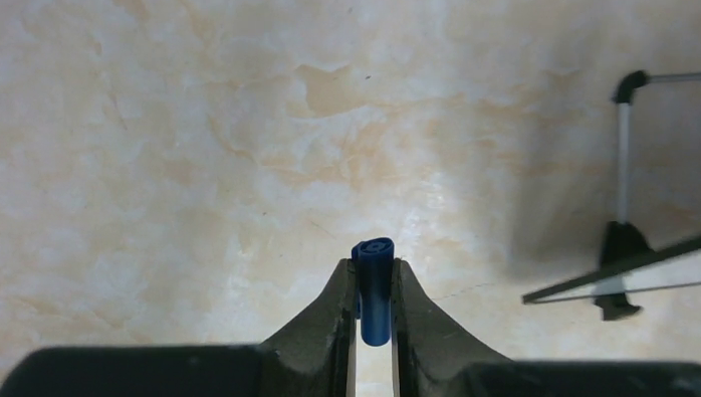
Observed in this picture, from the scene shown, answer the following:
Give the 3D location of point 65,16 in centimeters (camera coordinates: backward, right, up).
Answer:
(-22.9, -14.4, 9.2)

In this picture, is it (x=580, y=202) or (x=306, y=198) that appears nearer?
(x=306, y=198)

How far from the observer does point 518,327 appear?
0.313 m

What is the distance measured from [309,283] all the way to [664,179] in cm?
26.4

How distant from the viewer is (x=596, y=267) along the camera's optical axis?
310mm

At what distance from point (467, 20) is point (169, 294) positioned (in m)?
0.245

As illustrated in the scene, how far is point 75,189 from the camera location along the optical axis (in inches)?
9.82

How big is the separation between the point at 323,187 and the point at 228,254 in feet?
0.236

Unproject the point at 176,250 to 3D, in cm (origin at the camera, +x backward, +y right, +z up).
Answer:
(-26.5, -10.4, -3.2)

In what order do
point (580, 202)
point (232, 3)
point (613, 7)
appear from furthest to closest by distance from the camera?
1. point (580, 202)
2. point (613, 7)
3. point (232, 3)

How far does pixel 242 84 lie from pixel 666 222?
0.314m

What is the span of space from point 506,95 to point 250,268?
194 millimetres

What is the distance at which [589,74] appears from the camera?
0.273 meters

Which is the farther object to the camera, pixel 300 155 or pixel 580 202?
pixel 580 202

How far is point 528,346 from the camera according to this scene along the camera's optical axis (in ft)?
1.046

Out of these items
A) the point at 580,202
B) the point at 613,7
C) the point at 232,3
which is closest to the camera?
the point at 232,3

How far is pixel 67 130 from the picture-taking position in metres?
0.242

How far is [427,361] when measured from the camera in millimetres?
71

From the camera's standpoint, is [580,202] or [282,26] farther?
[580,202]

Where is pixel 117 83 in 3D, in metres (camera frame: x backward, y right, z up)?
(-0.239, -0.124, 0.061)

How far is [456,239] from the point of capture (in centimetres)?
28.9

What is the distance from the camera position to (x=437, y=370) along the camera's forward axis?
65 millimetres
